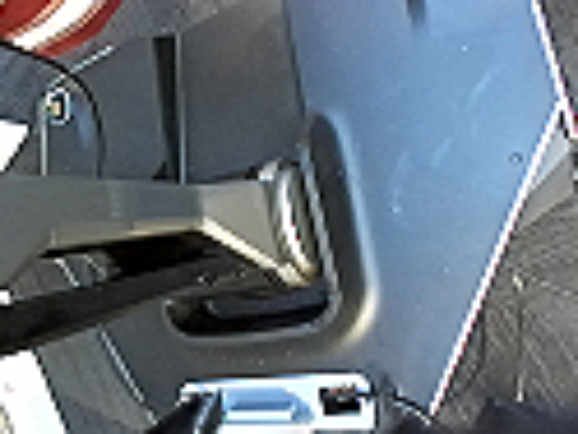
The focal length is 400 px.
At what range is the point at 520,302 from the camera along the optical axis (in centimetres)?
64.0

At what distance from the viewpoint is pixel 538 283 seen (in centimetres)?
63.2

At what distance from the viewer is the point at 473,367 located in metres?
0.667

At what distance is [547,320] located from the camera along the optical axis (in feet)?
2.056

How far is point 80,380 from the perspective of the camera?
990mm

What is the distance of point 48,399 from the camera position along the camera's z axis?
101.3 centimetres

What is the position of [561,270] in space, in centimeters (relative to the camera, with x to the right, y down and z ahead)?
(41.7, 8.2, 62.2)

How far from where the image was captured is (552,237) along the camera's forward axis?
625 mm

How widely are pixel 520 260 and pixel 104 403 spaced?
0.959 meters

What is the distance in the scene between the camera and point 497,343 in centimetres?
65.3

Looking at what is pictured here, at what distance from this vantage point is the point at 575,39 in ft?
2.003

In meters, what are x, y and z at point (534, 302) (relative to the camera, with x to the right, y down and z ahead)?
(0.382, 0.134, 0.633)

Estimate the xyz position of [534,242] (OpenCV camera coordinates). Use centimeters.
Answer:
(38.1, 4.0, 63.3)
